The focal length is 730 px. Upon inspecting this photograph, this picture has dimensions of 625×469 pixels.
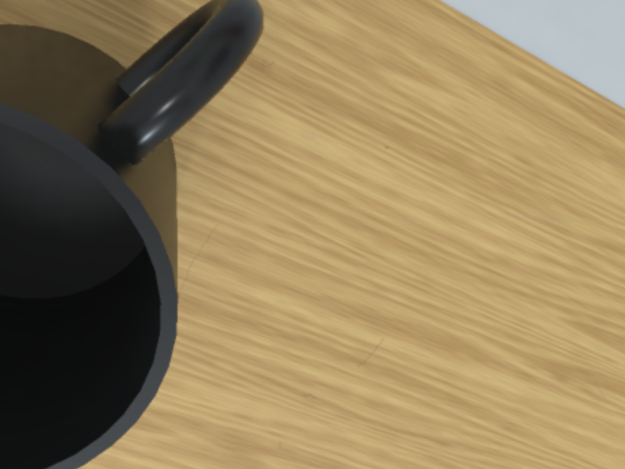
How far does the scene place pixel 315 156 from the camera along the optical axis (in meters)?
0.21

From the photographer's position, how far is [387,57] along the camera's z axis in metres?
0.20

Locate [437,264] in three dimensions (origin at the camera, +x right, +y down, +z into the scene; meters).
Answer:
(0.040, 0.010, 0.233)

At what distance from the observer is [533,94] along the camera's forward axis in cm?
21.6

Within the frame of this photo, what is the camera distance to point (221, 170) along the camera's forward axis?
0.21 meters

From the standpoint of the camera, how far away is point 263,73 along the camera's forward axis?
0.20 m

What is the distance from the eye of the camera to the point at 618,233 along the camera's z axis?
0.24m

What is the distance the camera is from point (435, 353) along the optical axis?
246 mm

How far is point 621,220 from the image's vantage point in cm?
23.8

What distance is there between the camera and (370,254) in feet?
0.75
